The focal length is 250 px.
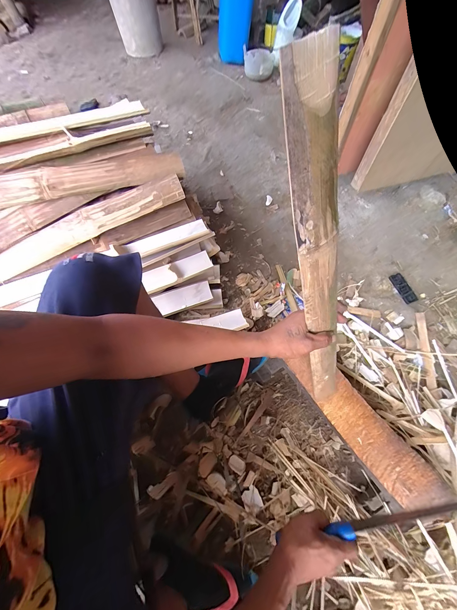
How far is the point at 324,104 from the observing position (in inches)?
8.56

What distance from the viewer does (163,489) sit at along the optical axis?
1.869 feet

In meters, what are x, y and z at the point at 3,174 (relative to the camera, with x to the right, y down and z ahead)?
(-0.510, -0.295, 0.557)

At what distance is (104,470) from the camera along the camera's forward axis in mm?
466

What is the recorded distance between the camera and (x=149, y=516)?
20.82 inches

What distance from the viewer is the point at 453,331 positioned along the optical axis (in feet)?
2.539

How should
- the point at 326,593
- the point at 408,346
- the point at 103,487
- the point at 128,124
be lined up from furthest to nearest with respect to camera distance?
the point at 408,346
the point at 128,124
the point at 326,593
the point at 103,487

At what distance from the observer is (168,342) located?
0.317 meters

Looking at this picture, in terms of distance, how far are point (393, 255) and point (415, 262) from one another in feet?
0.254

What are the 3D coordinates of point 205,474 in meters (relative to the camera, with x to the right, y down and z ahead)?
(-0.053, 0.398, 0.579)

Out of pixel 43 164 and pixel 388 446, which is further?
pixel 43 164

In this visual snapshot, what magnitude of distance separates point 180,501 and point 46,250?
658 mm

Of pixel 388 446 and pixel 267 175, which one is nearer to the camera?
pixel 388 446

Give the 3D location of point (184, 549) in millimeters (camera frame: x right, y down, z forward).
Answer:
(-95, 525, 528)

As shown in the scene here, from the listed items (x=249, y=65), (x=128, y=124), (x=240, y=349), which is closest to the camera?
(x=240, y=349)

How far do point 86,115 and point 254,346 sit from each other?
718mm

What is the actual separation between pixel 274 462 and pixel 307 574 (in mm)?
256

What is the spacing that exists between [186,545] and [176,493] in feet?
0.318

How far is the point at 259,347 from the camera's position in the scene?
37.1cm

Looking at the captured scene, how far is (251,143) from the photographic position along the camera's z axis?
3.967ft

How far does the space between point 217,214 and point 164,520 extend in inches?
37.07

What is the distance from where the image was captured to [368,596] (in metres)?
0.482
